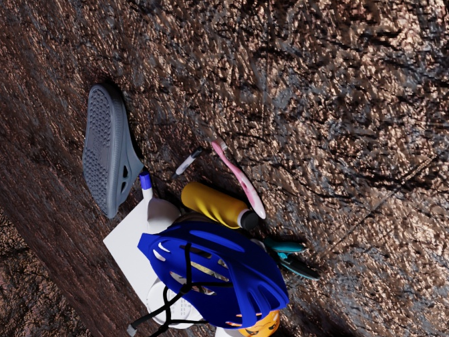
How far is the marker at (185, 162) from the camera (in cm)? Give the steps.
Opposite edges: (202, 147), (172, 178)
True span across the view ≈ 6.8 cm
Span in pixels = √((202 - 172)² + (178 - 147)²) = 43 px
Focal length ≈ 610 px
Depth = focal length · true span / span in pixels = 610 · 6.8 / 43 = 96.5 cm
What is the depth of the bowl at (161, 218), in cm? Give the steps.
Opposite edges: (155, 197), (155, 234)
True span across the view ≈ 6.6 cm
Span in pixels = 234 - 197 = 37 px
Depth = focal length · true span / span in pixels = 610 · 6.6 / 37 = 108.8 cm
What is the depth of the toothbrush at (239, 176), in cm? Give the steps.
Opposite edges: (215, 139), (265, 216)
True span across the view ≈ 12.9 cm
Span in pixels = √((265 - 215)² + (216 - 139)²) = 92 px
Depth = focal length · true span / span in pixels = 610 · 12.9 / 92 = 85.5 cm
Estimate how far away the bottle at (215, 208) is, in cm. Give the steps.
Opposite edges: (182, 189), (258, 224)
True span across the view ≈ 12.7 cm
Span in pixels = √((258 - 182)² + (224 - 189)²) = 84 px
Depth = focal length · true span / span in pixels = 610 · 12.7 / 84 = 92.2 cm
